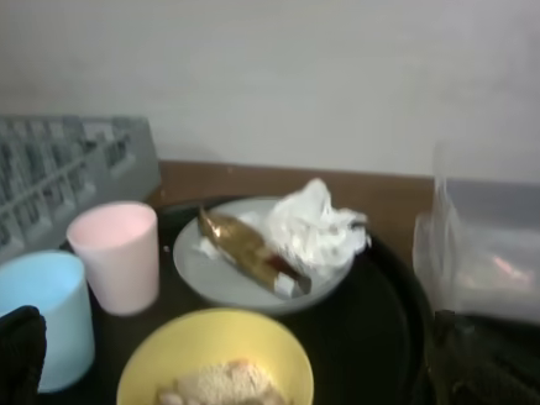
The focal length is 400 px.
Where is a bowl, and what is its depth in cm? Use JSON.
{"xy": [214, 336], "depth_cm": 30.3}
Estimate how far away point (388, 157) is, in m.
0.598
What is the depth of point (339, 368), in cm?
30.3
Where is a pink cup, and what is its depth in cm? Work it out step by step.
Position in the image: (111, 232)
Endpoints: (110, 204), (116, 314)
Size in pixels = √((116 - 110)² + (314 - 204)²) = 110 px
Actual size ≈ 10.1 cm
Depth = focal length · actual size / size in pixels = 400 · 10.1 / 110 = 36.7 cm
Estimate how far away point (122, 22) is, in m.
0.643
